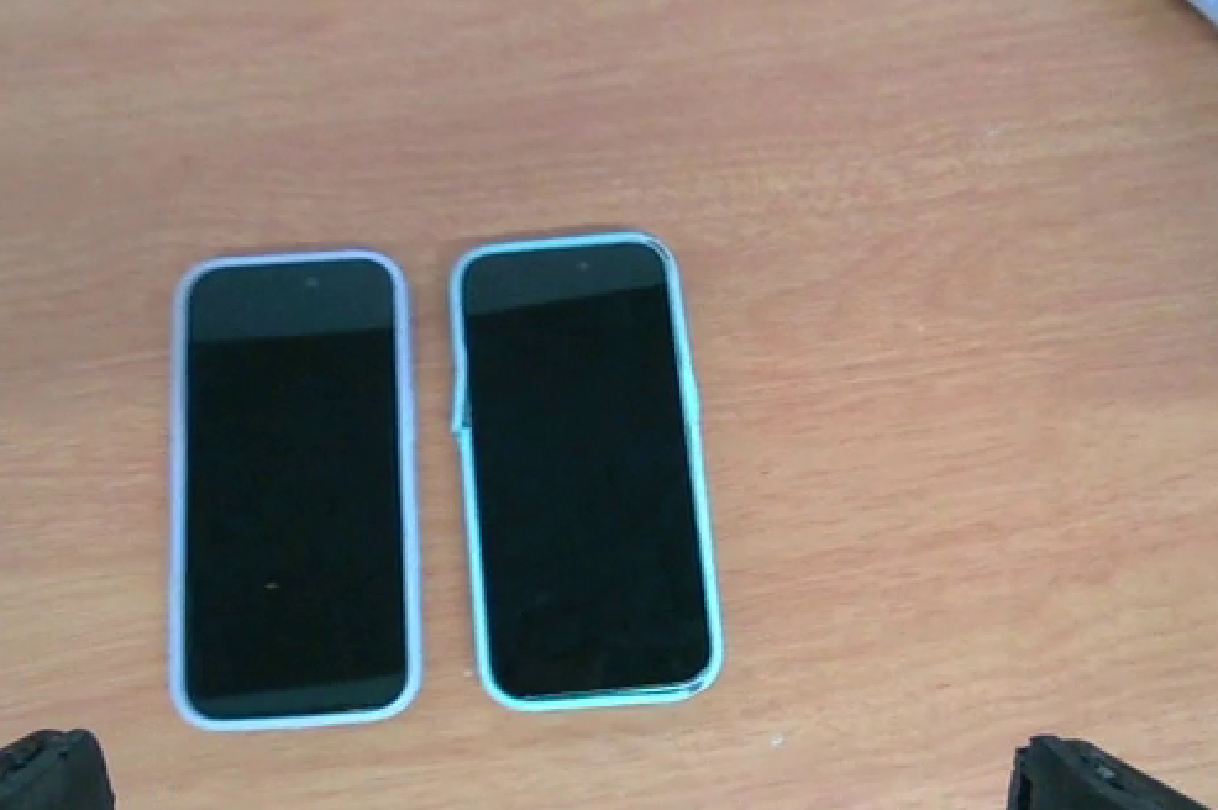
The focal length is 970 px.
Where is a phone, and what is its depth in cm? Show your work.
Position in the image: (295, 502)
Edges: (283, 255), (298, 726)
Span in pixels = sqrt((298 - 283)^2 + (726 - 255)^2) = 471 px
Actual span ≈ 15.2 cm
Distance from the camera = focal length * actual span / span in pixels = 970 * 15.2 / 471 = 31.3 cm
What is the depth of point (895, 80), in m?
0.35
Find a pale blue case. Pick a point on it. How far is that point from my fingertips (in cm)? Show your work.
Where the fingertips would meet: pixel (559, 789), depth ≈ 9.5 cm
Pale blue case: pixel (601, 238), depth ≈ 32.5 cm
Forward = object depth - fingertip depth = 32.5 - 9.5 = 23.0 cm
Right of the fingertips ≈ 1.6 cm
Down from the fingertips ≈ -10.4 cm
Total distance = sqrt(forward^2 + right^2 + down^2) = sqrt(23.0^2 + 1.6^2 + (-10.4)^2) = 25.3 cm
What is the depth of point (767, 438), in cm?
32.4
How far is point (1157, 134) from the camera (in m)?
0.35
